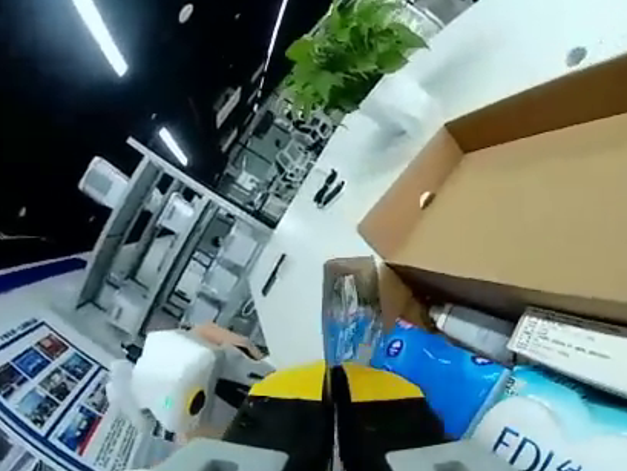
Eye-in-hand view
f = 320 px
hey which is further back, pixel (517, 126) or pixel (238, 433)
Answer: pixel (517, 126)
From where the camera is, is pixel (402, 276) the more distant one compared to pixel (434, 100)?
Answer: No.
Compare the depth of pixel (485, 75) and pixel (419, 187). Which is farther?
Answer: pixel (485, 75)
